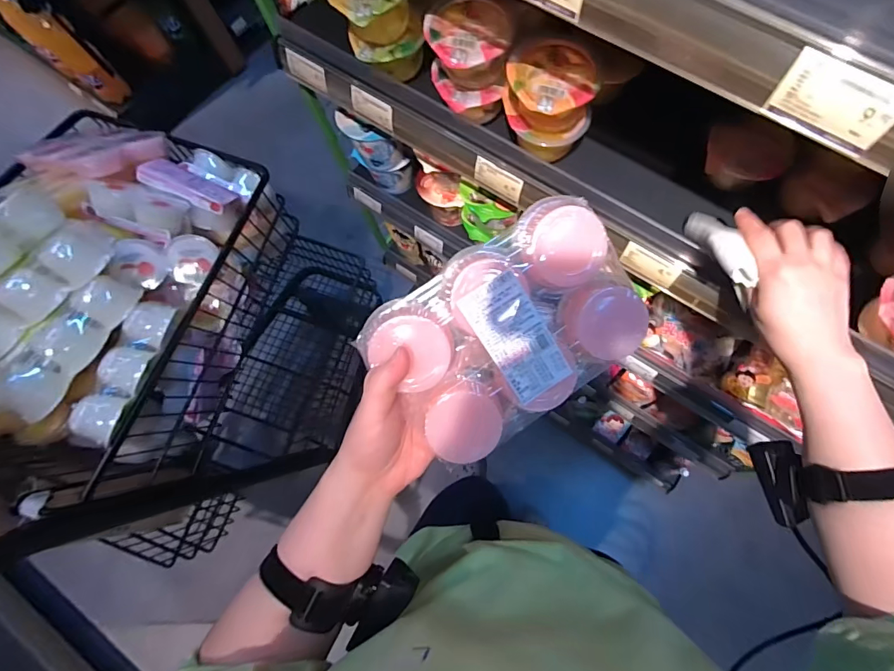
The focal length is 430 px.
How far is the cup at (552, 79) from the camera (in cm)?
43.6
